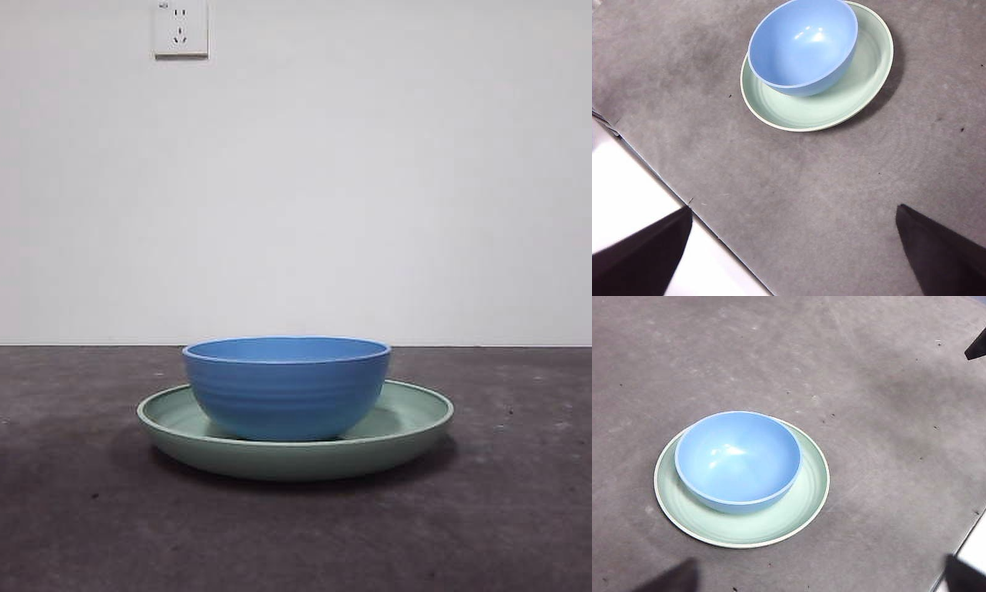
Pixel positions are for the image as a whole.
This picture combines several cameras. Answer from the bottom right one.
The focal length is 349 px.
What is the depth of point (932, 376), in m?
0.648
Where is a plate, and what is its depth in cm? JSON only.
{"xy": [801, 505], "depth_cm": 41.7}
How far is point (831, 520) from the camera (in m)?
0.421
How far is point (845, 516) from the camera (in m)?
0.428
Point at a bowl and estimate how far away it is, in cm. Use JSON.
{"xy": [738, 458], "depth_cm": 44.2}
